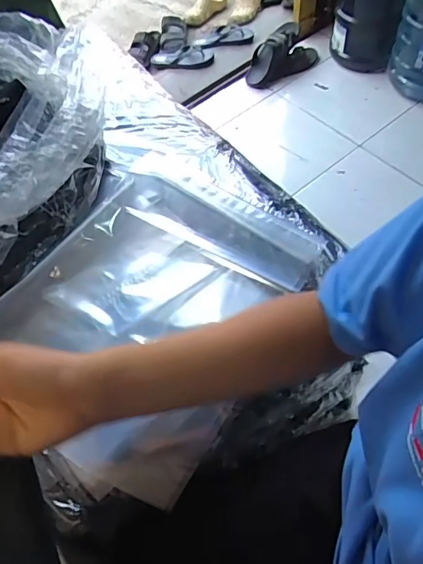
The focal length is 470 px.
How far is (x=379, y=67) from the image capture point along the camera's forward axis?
167.7 centimetres

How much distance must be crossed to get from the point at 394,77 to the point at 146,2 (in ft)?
4.583

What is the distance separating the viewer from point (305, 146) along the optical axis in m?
1.536

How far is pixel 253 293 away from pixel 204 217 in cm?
15.3

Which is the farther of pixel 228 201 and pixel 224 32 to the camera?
pixel 224 32

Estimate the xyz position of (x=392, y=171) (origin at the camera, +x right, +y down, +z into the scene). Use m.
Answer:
(0.572, -0.349, 1.466)

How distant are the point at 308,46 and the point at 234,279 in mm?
1536

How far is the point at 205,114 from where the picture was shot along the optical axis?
166.7 cm

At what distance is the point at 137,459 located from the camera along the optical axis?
556 mm

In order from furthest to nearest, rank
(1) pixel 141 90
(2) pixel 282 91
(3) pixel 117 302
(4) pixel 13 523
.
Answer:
(2) pixel 282 91 → (1) pixel 141 90 → (3) pixel 117 302 → (4) pixel 13 523

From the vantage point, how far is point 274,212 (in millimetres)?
669

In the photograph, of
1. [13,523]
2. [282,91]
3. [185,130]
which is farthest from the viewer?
[282,91]

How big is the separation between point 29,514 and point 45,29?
634mm

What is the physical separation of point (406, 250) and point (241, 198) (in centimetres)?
38.2

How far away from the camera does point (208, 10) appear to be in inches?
79.33

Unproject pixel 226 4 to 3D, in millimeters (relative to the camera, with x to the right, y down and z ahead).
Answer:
(66, -1227, 2017)

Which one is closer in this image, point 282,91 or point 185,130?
point 185,130

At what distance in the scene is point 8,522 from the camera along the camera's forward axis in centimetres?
33.8

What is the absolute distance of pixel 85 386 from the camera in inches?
13.17

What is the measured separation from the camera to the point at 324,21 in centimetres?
188.3

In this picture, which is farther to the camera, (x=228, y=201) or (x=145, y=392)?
(x=228, y=201)

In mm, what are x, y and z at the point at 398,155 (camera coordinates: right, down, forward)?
(602, -407, 1489)

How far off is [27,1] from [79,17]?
1.640 metres
